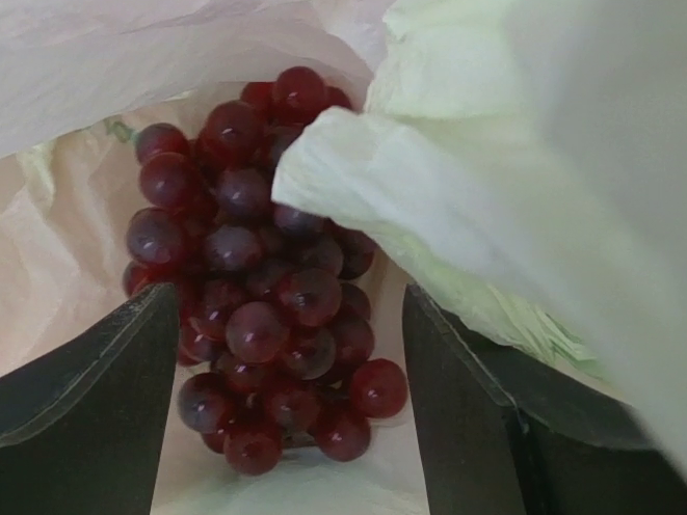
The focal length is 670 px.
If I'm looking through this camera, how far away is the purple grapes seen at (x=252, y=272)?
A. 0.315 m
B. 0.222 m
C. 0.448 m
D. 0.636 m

B.

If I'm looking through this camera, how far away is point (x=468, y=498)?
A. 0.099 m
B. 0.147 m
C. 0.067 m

A.

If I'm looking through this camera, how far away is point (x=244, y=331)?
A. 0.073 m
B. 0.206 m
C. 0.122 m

B.

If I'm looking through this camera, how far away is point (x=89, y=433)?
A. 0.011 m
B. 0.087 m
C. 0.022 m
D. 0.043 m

B.

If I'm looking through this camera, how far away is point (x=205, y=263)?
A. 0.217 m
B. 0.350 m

A.

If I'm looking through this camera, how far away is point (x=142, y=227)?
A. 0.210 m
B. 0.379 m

A.

